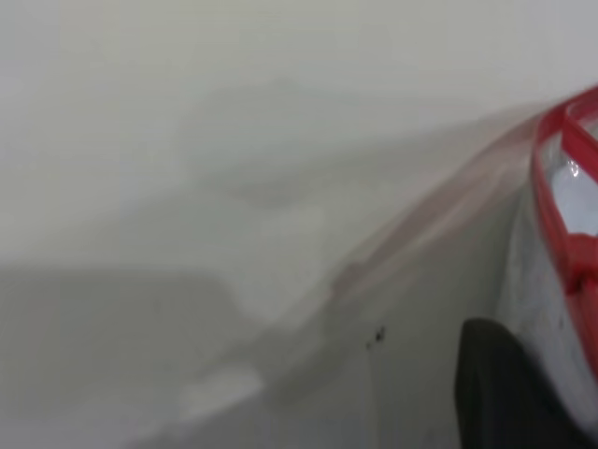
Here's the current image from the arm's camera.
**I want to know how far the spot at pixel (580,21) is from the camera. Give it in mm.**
262 mm

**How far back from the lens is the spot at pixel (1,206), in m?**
0.160 m

